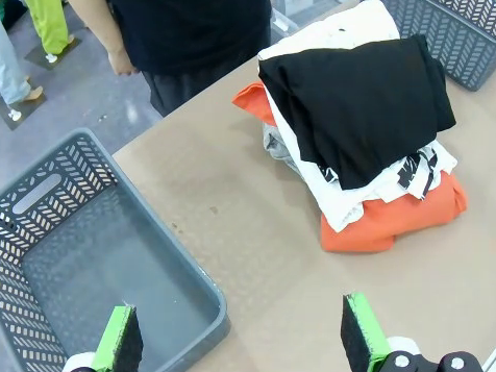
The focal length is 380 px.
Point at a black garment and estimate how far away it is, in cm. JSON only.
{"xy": [172, 91], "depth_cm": 87.8}
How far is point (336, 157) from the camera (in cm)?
38.3
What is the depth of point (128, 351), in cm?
11.8
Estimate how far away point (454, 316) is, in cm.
40.4
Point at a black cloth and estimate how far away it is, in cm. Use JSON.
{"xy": [362, 106], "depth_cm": 36.4}
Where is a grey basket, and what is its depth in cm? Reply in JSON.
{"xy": [469, 16], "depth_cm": 63.7}
